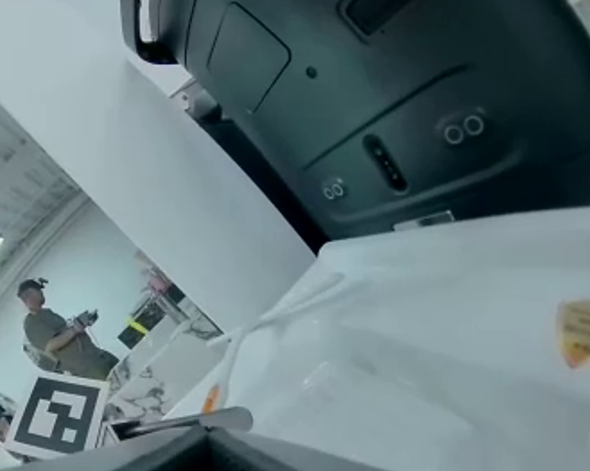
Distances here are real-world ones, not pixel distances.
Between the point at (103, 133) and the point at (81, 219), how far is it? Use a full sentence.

The distance from the point at (81, 219) to the point at (103, 133) is 363 centimeters.

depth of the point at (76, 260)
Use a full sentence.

The picture puts the point at (76, 260) at a depth of 286 centimeters.

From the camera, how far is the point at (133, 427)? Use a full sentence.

Seen from the camera, the point at (133, 427) lies at a depth of 13 centimeters.

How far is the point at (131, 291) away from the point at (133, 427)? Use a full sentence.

The Euclidean distance from the point at (131, 291) to the point at (133, 427) measures 364 centimeters.

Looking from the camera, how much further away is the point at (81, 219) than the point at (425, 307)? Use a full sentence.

The extra depth of the point at (81, 219) over the point at (425, 307) is 278 centimeters.

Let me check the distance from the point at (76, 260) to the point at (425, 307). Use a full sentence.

The point at (76, 260) and the point at (425, 307) are 400 centimeters apart.

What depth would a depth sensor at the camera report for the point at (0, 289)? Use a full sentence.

The z-distance from the camera to the point at (0, 289) is 226 centimeters.

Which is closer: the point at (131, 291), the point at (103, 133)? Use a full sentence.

In the comparison between the point at (131, 291) and the point at (103, 133), the closer to the camera is the point at (103, 133).

